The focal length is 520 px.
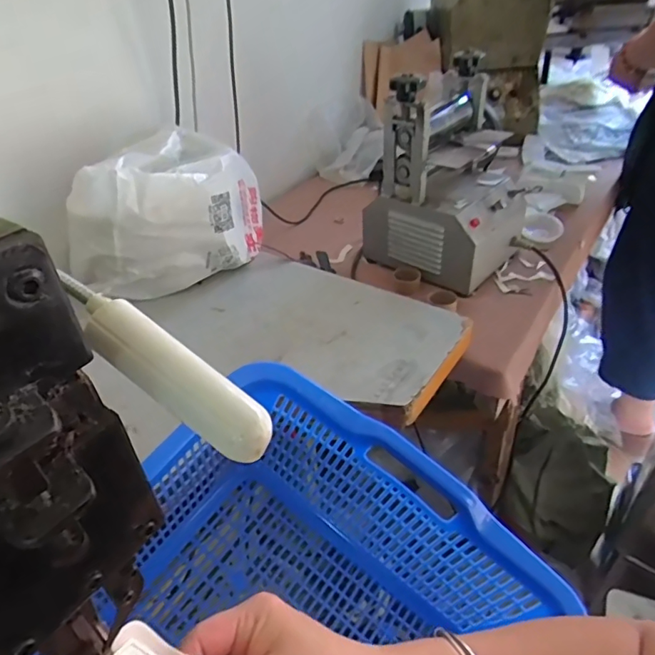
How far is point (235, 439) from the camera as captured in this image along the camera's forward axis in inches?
7.49

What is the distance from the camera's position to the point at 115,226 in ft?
2.059

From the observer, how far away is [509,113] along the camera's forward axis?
1.254 metres

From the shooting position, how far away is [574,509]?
96.3cm

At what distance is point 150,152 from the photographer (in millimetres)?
676

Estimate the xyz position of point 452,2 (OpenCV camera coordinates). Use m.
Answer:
(0.279, -0.729, 1.157)

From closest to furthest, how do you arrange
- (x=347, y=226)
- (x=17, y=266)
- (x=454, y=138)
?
(x=17, y=266), (x=454, y=138), (x=347, y=226)

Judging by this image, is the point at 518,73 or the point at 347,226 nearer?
the point at 347,226

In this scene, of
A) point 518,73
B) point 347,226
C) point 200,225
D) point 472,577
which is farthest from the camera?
point 518,73

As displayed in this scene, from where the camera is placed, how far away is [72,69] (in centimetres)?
71.9

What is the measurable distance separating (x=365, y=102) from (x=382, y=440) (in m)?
0.990

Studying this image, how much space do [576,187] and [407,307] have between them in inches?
21.00

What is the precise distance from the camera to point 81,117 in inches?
29.51

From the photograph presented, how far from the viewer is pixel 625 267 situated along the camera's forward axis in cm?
105.8

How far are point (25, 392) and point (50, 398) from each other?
13 mm

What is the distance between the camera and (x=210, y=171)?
69.1 cm

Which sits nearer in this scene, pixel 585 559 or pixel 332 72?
pixel 585 559

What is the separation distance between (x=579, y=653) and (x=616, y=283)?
3.289ft

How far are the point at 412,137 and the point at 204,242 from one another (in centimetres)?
32.1

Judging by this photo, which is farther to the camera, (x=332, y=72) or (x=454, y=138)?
(x=332, y=72)

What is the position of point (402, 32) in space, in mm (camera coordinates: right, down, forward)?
(189, -748, 1308)

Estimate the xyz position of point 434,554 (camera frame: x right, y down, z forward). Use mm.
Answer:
(111, 234, 531)

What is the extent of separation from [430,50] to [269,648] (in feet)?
4.325
